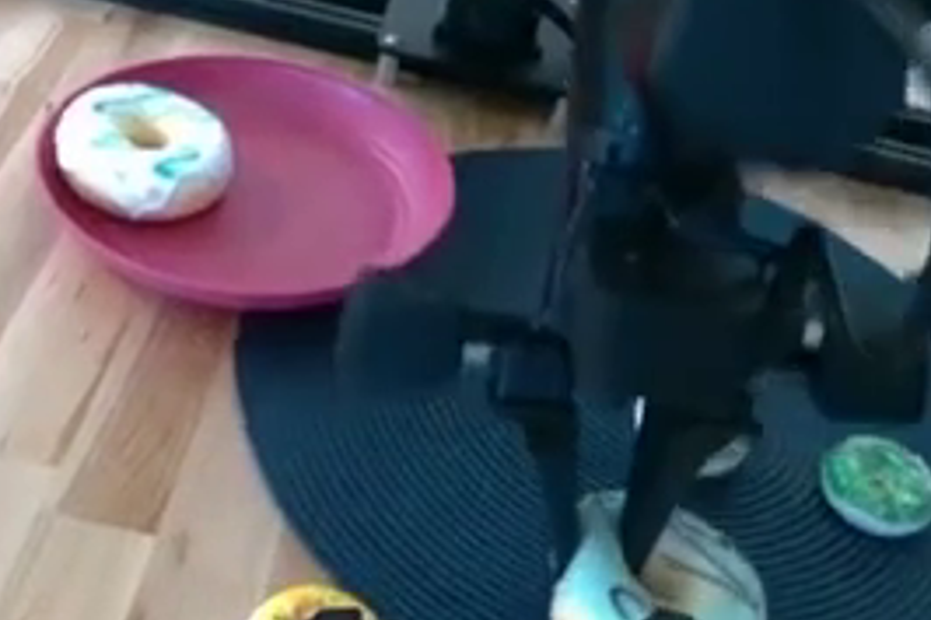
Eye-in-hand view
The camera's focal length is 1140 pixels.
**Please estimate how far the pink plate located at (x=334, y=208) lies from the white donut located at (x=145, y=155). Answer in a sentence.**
The distance of the pink plate located at (x=334, y=208) from the white donut located at (x=145, y=155) is about 0.098 m.

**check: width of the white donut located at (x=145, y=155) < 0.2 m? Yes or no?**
Yes.

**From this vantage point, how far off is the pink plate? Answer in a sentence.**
The pink plate sits 0.569 m from the camera.

